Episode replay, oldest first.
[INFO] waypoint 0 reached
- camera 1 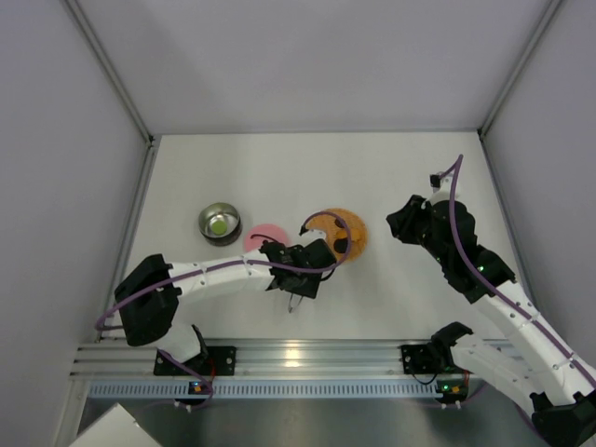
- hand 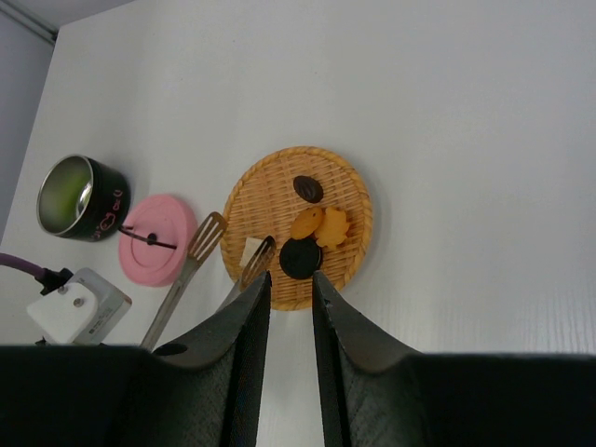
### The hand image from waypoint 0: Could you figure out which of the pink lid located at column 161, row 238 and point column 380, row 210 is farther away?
pink lid located at column 161, row 238

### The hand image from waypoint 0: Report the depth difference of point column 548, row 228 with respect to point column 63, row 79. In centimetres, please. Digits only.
-39.5

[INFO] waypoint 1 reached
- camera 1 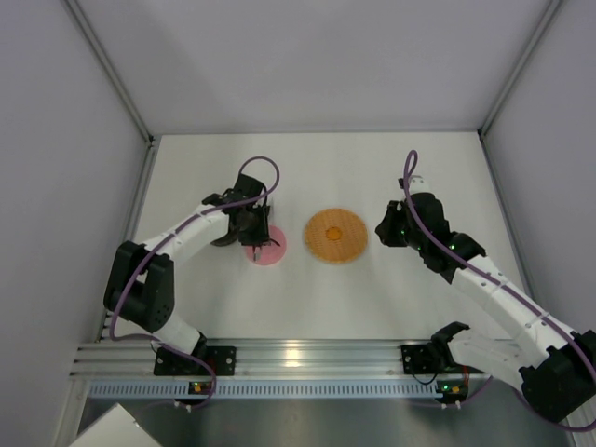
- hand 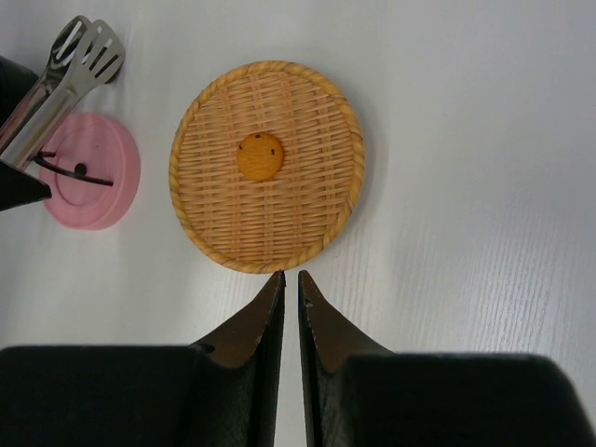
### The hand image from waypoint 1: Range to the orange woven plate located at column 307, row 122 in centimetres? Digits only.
29.8

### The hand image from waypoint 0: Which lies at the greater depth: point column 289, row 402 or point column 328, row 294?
point column 289, row 402

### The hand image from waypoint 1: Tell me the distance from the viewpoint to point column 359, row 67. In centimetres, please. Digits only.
29.8

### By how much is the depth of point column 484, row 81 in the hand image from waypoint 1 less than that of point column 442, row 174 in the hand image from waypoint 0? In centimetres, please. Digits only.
8.8

